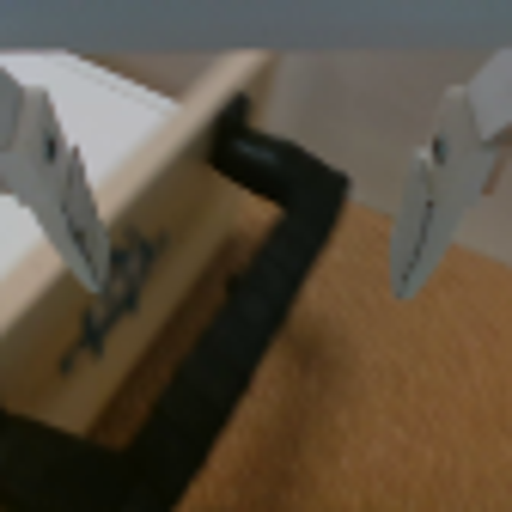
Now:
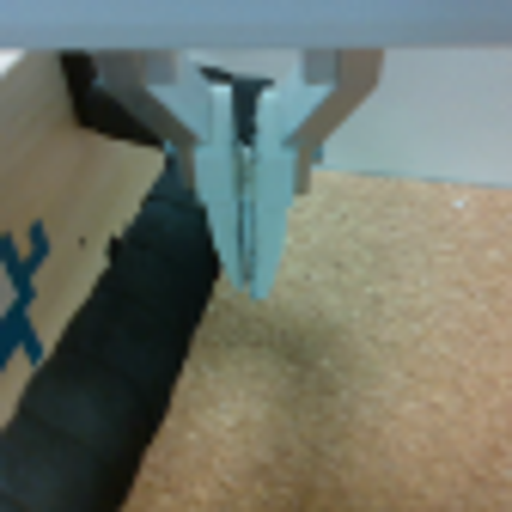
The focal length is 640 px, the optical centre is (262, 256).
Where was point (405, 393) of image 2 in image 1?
hidden
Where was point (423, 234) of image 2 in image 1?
hidden
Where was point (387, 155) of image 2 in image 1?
hidden
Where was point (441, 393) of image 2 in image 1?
hidden
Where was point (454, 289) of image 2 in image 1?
hidden
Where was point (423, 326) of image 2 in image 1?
hidden
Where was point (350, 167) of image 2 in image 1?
hidden
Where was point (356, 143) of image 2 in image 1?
hidden
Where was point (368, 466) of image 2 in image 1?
hidden
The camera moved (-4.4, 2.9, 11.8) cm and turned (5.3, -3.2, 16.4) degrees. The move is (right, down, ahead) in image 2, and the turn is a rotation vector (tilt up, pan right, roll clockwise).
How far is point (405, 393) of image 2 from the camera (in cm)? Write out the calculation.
Match in image 1: hidden, so can't triangulate
Depth by eye ≈ 31.6 cm
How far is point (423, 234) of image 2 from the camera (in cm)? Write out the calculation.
Match in image 1: hidden, so can't triangulate
Depth by eye ≈ 39.3 cm
